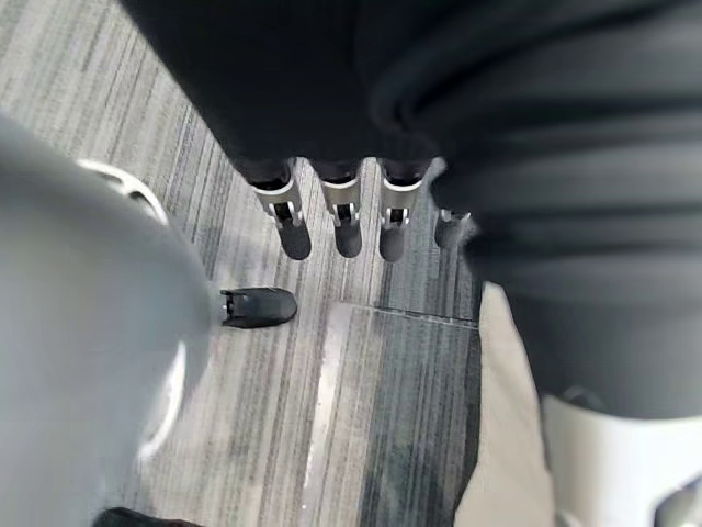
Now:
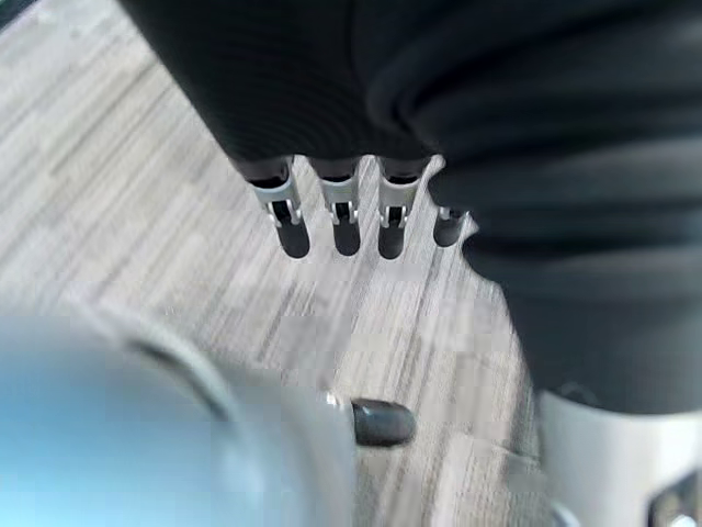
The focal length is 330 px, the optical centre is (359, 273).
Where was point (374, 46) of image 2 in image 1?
on the gripper
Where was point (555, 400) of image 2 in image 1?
on the gripper
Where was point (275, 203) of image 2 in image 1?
on the gripper
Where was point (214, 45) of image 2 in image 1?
on the gripper
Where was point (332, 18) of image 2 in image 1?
on the gripper
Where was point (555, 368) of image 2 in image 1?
on the gripper
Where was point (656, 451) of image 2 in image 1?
moved
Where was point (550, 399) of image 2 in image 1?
on the gripper
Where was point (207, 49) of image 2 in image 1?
on the gripper
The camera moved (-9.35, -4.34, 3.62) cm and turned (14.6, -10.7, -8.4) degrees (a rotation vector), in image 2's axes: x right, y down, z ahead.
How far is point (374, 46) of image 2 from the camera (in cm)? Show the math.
Same point in image 1: it moves with the camera, so can't triangulate
Depth by eye ~ 4.9 cm
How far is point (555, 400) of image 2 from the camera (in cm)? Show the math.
Same point in image 1: it moves with the camera, so can't triangulate
Depth by eye ~ 7.0 cm
